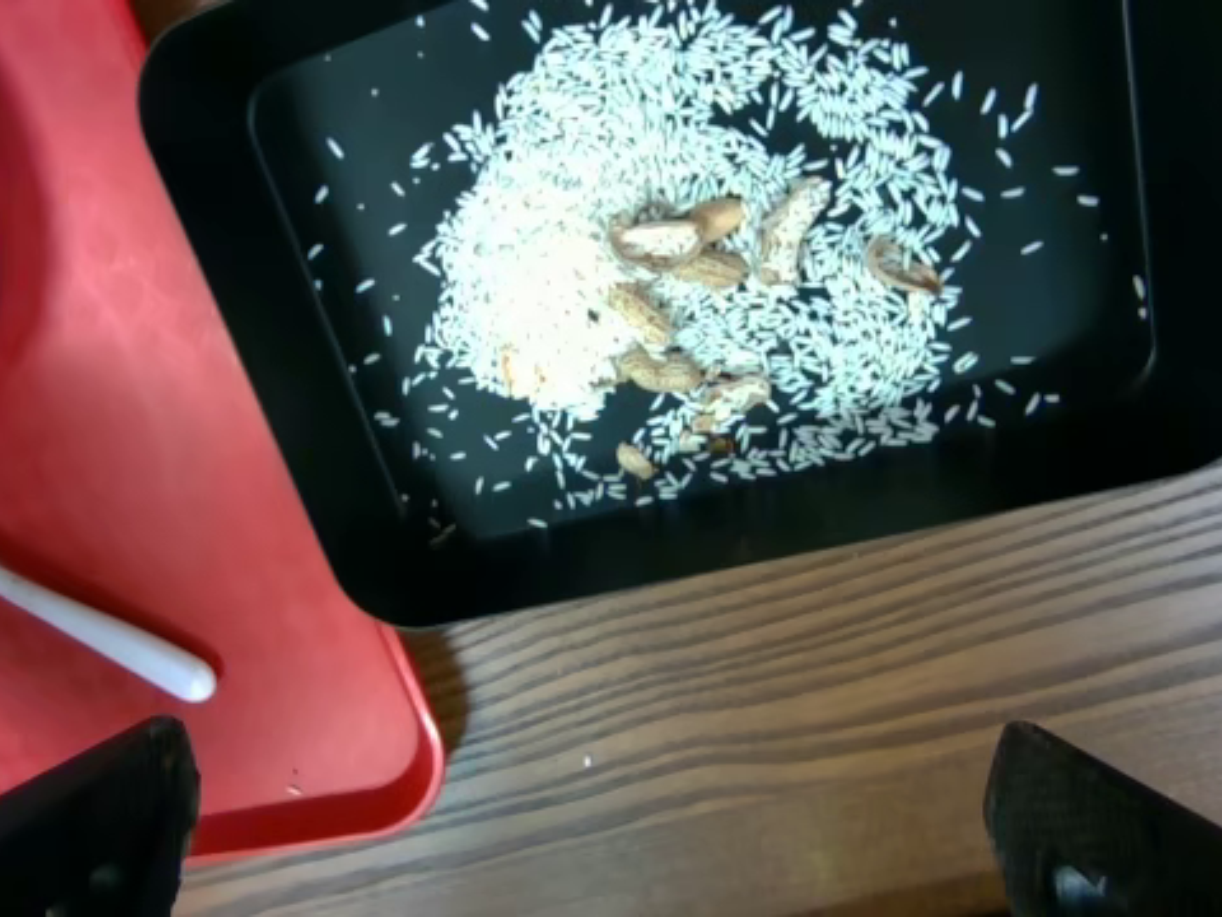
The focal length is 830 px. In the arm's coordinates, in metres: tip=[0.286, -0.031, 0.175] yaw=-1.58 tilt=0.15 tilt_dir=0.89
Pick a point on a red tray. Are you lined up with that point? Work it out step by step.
Red tray: pixel (98, 449)
Going straight down, the gripper lands at: (658, 383)
Error right in the image ~ -0.207 m
Error up in the image ~ -0.034 m
Image right, in the arm's axes = (cos(yaw), sin(yaw)) = (cos(-1.58), sin(-1.58)) = (-0.009, -1.000)
Image up, in the arm's axes = (-sin(yaw), cos(yaw)) = (1.000, -0.009)
Move = error right * image right + error up * image up = -0.207 * (-0.009, -1.000) + (-0.034) * (1.000, -0.009) = (-0.032, 0.207) m
Goal = tip + move = (0.286, -0.031) + (-0.032, 0.207) = (0.254, 0.176) m
Distance to move = sqrt((-0.032)**2 + 0.207**2) = 0.209 m
Lined up (within 0.02 m)? 0.209 >= 0.02, so no
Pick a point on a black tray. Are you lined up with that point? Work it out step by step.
Black tray: pixel (1162, 373)
Going straight down, the gripper lands at: (658, 383)
Error right in the image ~ 0.148 m
Error up in the image ~ 0.009 m
Image right, in the arm's axes = (cos(yaw), sin(yaw)) = (cos(-1.58), sin(-1.58)) = (-0.009, -1.000)
Image up, in the arm's axes = (-sin(yaw), cos(yaw)) = (1.000, -0.009)
Move = error right * image right + error up * image up = 0.148 * (-0.009, -1.000) + 0.009 * (1.000, -0.009) = (0.008, -0.148) m
Goal = tip + move = (0.286, -0.031) + (0.008, -0.148) = (0.294, -0.179) m
Distance to move = sqrt(0.008**2 + (-0.148)**2) = 0.148 m
Lined up (within 0.02 m)? 0.148 >= 0.02, so no
